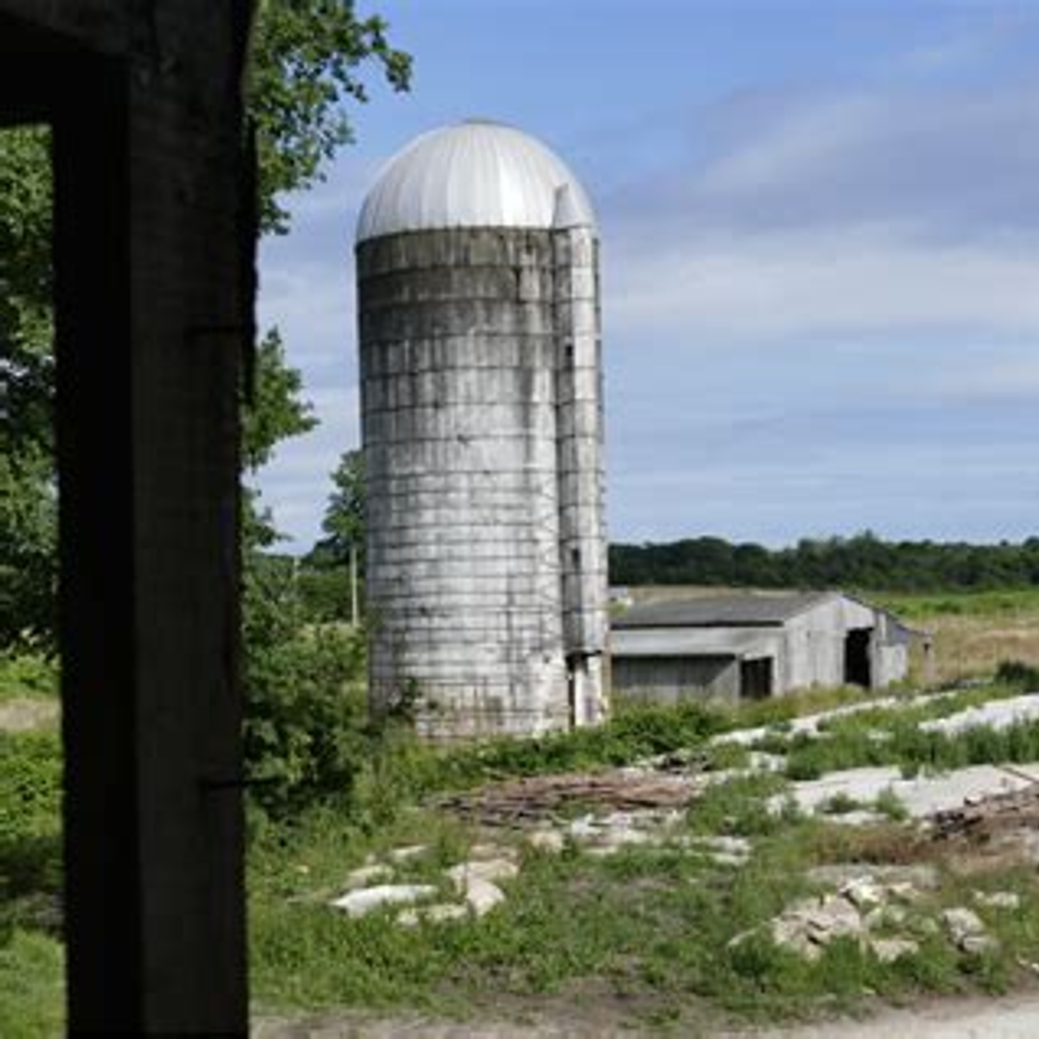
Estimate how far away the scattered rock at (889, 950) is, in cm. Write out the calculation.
Edge pixels: (868, 951), (919, 947)
Physical size ≈ 36.6 cm
Apparent size = √((919 − 868)² + (951 − 947)²) = 51 px
Focal length ≈ 1850 px
Distance = focal length × physical size / apparent size = 1850 × 36.6 / 51 = 1327.6 cm
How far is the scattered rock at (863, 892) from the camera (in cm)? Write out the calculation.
Edge pixels: (840, 891), (886, 891)
Physical size ≈ 35.1 cm
Apparent size = 886 − 840 = 46 px
Distance = focal length × physical size / apparent size = 1850 × 35.1 / 46 = 1411.6 cm
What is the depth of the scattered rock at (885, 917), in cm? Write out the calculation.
Edge pixels: (863, 919), (907, 915)
Physical size ≈ 32.5 cm
Apparent size = √((907 − 863)² + (919 − 915)²) = 44 px
Distance = focal length × physical size / apparent size = 1850 × 32.5 / 44 = 1366.5 cm
